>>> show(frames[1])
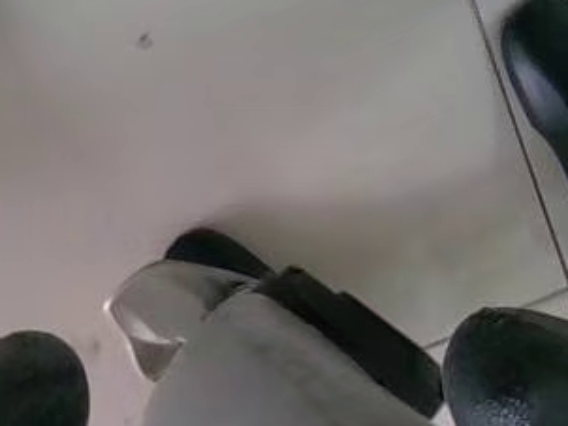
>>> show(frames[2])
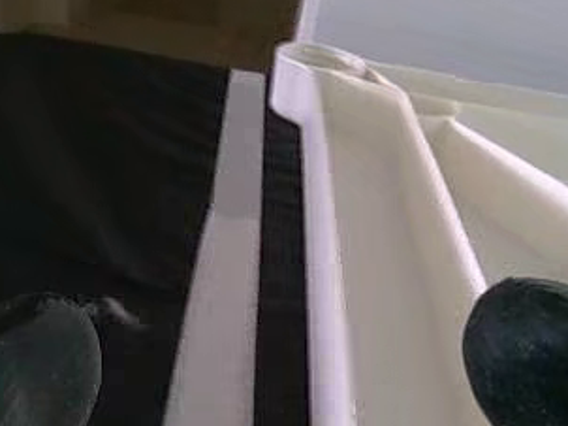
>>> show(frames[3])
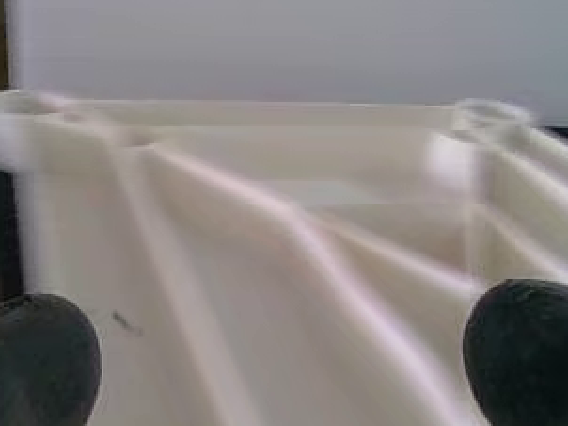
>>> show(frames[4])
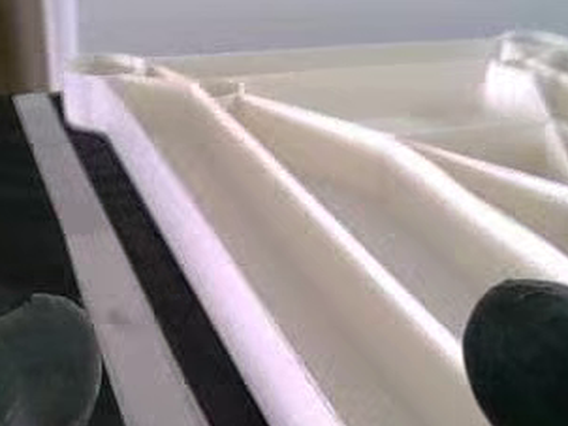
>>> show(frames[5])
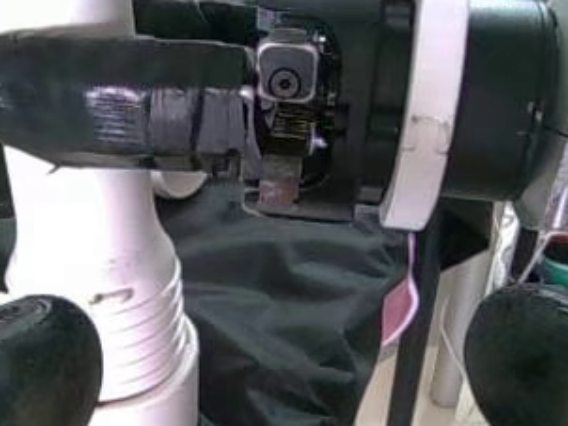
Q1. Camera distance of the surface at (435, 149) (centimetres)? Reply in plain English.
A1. 16.0 cm, roughly.

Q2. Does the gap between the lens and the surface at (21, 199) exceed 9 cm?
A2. Yes

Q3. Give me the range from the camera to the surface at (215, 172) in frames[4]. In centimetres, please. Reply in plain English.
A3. Maybe 37.1 cm.

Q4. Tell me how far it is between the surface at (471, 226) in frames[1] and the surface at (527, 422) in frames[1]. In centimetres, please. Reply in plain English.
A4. Best guess: 61.2 cm.

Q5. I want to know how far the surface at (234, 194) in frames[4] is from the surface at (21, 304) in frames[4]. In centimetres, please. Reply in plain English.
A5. It comes to 26.1 cm.

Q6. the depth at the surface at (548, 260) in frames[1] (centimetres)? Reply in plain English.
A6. Looks like 68.8 cm.

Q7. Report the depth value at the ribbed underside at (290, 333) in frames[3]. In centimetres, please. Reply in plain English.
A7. It's 27.7 cm away.

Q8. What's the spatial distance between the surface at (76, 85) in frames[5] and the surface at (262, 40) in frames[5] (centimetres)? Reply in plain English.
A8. That's roughly 4.0 cm.

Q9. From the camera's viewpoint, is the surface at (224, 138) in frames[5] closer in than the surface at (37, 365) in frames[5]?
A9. No

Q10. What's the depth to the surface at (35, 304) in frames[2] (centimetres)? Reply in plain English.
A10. The camera is 8.8 cm from the surface at (35, 304) in frames[2].

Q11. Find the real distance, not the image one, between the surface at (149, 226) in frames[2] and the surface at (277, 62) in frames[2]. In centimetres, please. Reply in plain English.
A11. It's about 19.4 cm.

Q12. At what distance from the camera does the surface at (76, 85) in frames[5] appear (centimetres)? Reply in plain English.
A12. Roughly 15.8 cm.

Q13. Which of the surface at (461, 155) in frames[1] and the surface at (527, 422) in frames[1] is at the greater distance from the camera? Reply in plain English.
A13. That would be the surface at (461, 155) in frames[1].

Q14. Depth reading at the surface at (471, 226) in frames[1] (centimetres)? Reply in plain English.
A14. 68.0 cm or so.

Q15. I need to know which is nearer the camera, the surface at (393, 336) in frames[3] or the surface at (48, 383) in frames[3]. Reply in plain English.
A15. It looks like the surface at (48, 383) in frames[3] is nearer.

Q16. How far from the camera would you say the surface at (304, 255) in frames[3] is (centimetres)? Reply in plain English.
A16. I'd say 32.9 cm.

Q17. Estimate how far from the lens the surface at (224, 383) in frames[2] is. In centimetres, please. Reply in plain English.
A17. I'd say 21.3 cm.

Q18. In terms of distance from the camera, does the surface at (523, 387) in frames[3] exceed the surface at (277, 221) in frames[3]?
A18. No

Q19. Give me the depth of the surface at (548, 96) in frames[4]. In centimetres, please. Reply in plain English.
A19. Its depth is about 50.8 cm.

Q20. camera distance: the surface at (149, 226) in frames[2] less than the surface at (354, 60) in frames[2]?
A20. Yes

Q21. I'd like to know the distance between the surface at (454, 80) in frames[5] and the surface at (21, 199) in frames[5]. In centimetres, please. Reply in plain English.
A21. Roughly 10.7 cm in a straight line.

